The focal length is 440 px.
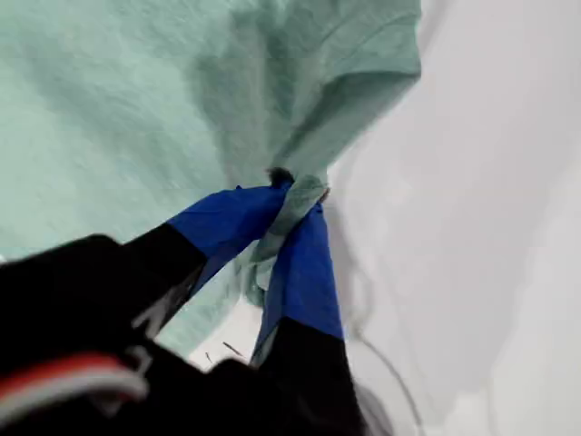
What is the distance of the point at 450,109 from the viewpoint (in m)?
0.225

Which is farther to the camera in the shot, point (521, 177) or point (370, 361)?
point (370, 361)

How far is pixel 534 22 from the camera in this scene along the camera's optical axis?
0.197 metres

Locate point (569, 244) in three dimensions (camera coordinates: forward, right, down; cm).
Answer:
(24.1, 15.1, 1.4)

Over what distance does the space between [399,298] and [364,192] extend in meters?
0.077

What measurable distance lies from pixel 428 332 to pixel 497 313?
4.4 cm

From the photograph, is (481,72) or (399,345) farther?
(399,345)

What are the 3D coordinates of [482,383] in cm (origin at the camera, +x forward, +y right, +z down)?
(29.7, 12.9, 10.9)

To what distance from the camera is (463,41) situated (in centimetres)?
20.9

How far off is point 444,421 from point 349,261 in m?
0.141

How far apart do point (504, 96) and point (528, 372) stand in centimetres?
17.7

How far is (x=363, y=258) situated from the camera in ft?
0.922

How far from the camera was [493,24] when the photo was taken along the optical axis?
20.2 cm

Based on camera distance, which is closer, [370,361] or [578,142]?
[578,142]

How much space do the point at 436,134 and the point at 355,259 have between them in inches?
3.63

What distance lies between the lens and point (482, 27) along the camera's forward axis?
0.670 ft

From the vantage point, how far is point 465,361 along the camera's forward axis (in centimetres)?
29.3

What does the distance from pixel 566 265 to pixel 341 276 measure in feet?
0.415

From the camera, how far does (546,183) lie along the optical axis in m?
0.230

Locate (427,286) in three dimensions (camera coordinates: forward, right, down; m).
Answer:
(0.277, 0.087, 0.042)

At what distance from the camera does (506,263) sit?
256 mm
